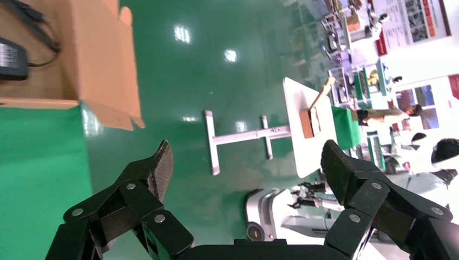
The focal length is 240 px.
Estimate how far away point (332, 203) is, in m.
1.615
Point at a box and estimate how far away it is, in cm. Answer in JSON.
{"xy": [98, 59], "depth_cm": 42.3}
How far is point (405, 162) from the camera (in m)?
3.990
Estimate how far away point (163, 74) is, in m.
1.520
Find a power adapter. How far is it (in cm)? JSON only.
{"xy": [11, 57], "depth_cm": 31.9}
